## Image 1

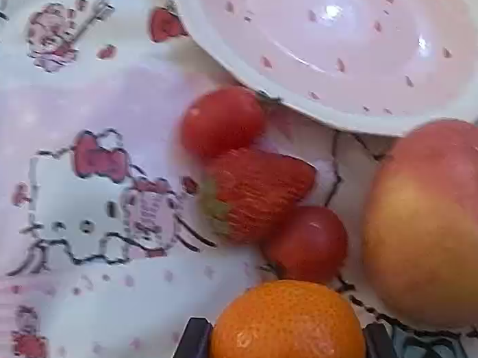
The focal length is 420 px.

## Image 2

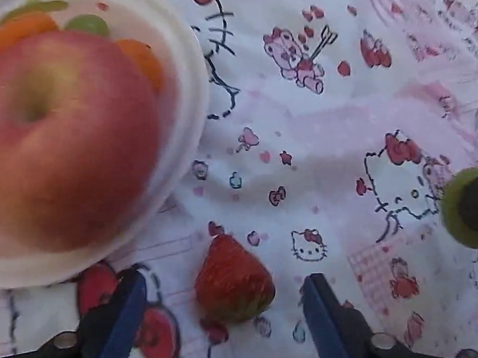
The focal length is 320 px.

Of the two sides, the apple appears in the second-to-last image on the right.
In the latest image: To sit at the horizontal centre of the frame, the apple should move right.
